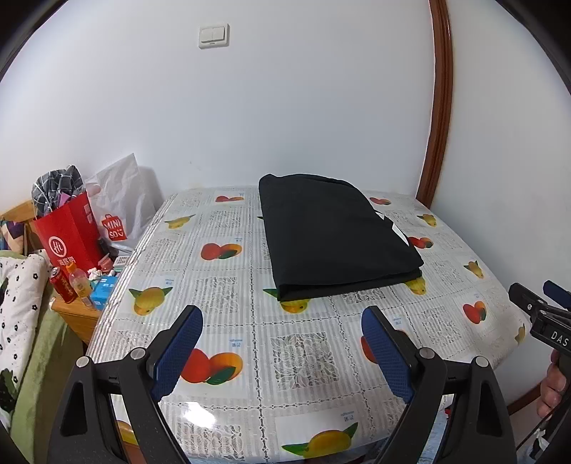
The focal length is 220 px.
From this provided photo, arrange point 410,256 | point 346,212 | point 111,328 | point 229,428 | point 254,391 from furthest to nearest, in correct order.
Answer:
point 346,212 > point 410,256 > point 111,328 > point 254,391 > point 229,428

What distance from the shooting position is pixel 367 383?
22.3cm

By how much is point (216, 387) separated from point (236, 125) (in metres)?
0.661

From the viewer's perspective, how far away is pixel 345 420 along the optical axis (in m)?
0.185

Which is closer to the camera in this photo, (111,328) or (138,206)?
(111,328)

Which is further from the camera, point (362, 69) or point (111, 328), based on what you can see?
point (362, 69)

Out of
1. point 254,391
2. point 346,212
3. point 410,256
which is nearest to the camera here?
point 254,391

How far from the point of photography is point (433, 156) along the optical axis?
0.672 meters

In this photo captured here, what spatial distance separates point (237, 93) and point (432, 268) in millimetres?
707

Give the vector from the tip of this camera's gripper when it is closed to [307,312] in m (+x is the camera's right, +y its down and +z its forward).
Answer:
(0.042, 0.063, 0.191)

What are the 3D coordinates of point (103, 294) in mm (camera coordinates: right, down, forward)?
(-476, 125, 432)

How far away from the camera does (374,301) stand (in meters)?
0.336

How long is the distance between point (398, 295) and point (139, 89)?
89.9cm

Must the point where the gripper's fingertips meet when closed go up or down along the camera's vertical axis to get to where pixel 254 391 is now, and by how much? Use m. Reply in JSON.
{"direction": "down", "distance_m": 0.136}

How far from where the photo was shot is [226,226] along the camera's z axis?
50.5 cm

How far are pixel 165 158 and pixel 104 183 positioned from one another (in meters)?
0.224

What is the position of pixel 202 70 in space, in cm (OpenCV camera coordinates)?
(-23.5, -53.4, 46.0)

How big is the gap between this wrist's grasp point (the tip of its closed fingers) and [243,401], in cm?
16.8

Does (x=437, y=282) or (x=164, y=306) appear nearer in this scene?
(x=164, y=306)

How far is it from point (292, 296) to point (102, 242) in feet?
2.246

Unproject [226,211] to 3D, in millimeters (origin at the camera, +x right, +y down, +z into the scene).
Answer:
(-144, -97, 561)

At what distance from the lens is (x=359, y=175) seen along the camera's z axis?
0.723 meters

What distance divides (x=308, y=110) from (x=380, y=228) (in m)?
0.443

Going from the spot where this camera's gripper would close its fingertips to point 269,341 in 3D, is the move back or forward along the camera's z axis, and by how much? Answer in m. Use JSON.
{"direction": "forward", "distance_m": 0.149}

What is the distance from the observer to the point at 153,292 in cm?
32.9

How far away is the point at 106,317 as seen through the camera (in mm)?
270

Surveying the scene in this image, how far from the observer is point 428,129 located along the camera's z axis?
0.625m
